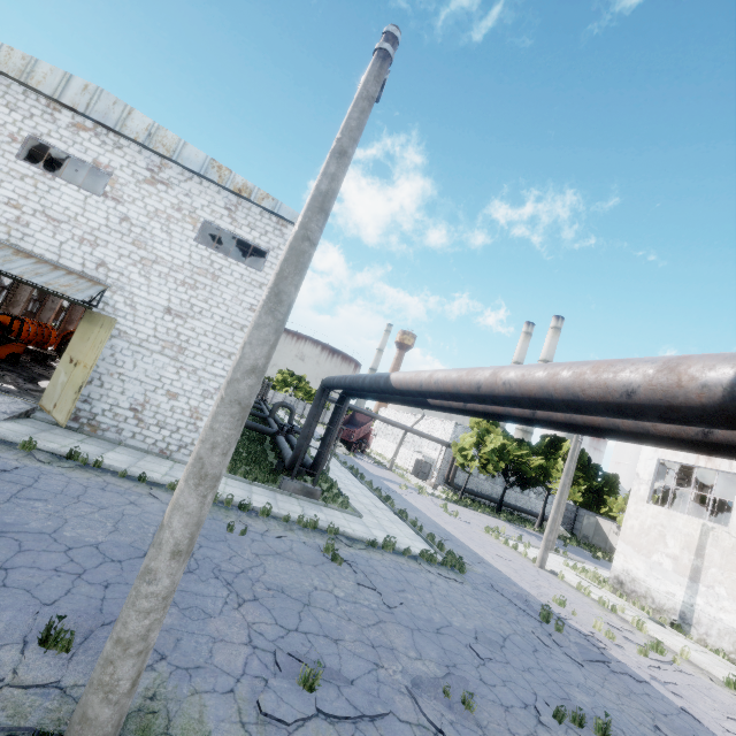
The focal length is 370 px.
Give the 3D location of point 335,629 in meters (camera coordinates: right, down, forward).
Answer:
(-0.64, 5.12, 7.20)

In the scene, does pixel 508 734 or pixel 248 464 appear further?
pixel 248 464

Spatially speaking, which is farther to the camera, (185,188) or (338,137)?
(185,188)

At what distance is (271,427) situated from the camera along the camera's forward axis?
29.1 meters

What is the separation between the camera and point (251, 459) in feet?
64.6

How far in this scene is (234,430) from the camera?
4.07 m

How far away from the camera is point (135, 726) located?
4.01m

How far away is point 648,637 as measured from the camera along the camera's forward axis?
14.7m

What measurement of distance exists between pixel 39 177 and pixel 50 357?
1565 cm

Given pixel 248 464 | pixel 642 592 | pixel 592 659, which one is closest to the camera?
pixel 592 659

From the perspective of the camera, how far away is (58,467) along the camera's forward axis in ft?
32.0

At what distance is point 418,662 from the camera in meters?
7.14

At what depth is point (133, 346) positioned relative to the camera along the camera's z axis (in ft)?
47.1

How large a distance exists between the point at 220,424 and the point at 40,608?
3985mm

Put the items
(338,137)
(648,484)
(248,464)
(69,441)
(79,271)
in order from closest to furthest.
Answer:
(338,137) → (69,441) → (79,271) → (248,464) → (648,484)

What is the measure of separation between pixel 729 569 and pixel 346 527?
1755 centimetres

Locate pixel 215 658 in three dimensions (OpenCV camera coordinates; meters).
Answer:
(-2.22, 4.23, 5.36)

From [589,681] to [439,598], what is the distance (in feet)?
12.7

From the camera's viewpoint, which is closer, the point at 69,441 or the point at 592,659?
the point at 592,659

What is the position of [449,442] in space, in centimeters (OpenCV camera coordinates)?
(907, 830, 4116)

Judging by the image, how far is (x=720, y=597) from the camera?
54.2ft

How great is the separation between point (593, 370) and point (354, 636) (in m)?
6.84

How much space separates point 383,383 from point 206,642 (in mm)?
5855
